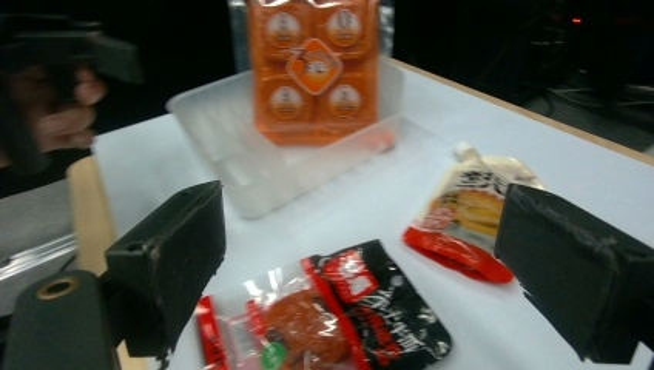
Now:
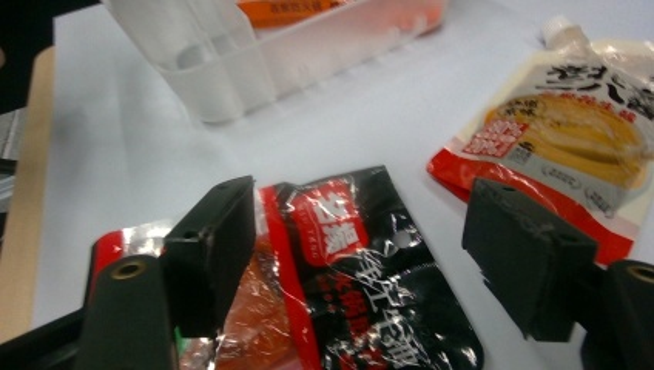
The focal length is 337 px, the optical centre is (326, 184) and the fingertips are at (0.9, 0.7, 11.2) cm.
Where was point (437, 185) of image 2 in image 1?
[409, 249]
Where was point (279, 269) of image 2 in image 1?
[329, 306]
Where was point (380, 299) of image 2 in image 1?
[390, 317]
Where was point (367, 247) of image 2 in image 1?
[378, 288]
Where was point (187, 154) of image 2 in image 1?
[236, 241]
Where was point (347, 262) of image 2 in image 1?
[367, 298]
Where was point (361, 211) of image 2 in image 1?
[370, 268]
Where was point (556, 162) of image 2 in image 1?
[473, 230]
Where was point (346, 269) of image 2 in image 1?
[367, 302]
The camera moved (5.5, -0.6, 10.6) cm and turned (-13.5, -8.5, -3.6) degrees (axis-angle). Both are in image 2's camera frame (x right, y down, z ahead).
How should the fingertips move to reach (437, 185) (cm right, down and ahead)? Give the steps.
Match in image 1: (409, 249)
Lens distortion: small
Corrected for the turn = (409, 249) rotated by (13.5, 8.5, 3.6) degrees = (460, 177)
Disparity in x = 460 - 437 = 23 px
Pixels from centre = 460 - 326 = 134 px
Depth = (focal length · move right - pixels from centre · move ahead) / disparity = (337 · 5.5 - 134 · 10.6) / 23 = (1853.5 - 1420.4) / 23 = 433.1 / 23 = 18.8 cm
Right of the camera = (x - centre x) · depth / focal length = (437 - 326) · 18.8 / 337 = 6.2 cm
Down from the camera = (y - centre y) · depth / focal length = (185 - 184) · 18.8 / 337 = 0.1 cm
Offset = (right, down, depth) - fingertips = (6.2, 0.1, 18.8) - (0.9, 0.7, 11.2) = (5.3, -0.6, 7.6) cm
Would the fingertips close on that exact spot? no
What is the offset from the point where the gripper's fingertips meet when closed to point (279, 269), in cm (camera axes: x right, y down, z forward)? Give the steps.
Match in image 1: (329, 306)
Lens distortion: small
Corrected for the turn = (329, 306) rotated by (13.5, 8.5, 3.6) degrees = (373, 224)
Disparity in x = 373 - 279 = 94 px
Pixels from centre = 373 - 326 = 47 px
Depth = (focal length · move right - pixels from centre · move ahead) / disparity = (337 · 5.5 - 47 · 10.6) / 94 = (1853.5 - 498.2) / 94 = 1355.3 / 94 = 14.4 cm
Right of the camera = (x - centre x) · depth / focal length = (279 - 326) · 14.4 / 337 = -2.0 cm
Down from the camera = (y - centre y) · depth / focal length = (269 - 184) · 14.4 / 337 = 3.6 cm
Offset = (right, down, depth) - fingertips = (-2.0, 3.6, 14.4) - (0.9, 0.7, 11.2) = (-2.9, 2.9, 3.2) cm
Would the fingertips close on that exact spot? no
